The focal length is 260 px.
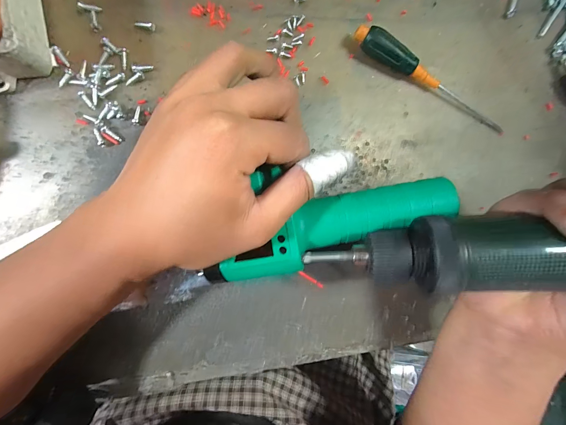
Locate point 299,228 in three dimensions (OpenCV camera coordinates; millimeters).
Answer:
(10, 10, 156)

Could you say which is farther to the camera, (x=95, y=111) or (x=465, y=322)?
(x=95, y=111)

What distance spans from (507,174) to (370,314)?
0.169 metres

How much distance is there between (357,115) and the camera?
0.213m

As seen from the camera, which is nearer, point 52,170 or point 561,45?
point 52,170

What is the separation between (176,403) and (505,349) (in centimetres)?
27.9

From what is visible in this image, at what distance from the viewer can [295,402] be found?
0.294 meters

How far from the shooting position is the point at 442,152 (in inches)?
8.77

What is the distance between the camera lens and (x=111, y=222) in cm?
12.5

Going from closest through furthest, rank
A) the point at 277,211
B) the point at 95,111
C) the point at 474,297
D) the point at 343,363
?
1. the point at 277,211
2. the point at 474,297
3. the point at 95,111
4. the point at 343,363

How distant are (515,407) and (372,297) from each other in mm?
99

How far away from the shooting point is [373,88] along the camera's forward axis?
0.214 meters

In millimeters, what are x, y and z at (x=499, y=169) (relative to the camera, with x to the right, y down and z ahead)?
(187, -37, 228)

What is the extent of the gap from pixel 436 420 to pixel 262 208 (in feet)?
0.646

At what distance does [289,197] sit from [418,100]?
6.45 inches

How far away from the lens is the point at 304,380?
12.05 inches

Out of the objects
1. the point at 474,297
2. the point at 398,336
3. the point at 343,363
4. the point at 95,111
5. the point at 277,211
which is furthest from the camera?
the point at 343,363

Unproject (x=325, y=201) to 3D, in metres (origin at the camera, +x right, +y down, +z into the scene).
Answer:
(0.026, -0.007, 0.164)

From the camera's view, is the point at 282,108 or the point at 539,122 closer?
the point at 282,108

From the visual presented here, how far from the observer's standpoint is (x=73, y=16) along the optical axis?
184 millimetres

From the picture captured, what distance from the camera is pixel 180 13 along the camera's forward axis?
0.192m

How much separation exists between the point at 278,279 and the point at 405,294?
4.32 inches

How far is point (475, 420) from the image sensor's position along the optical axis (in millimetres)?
167
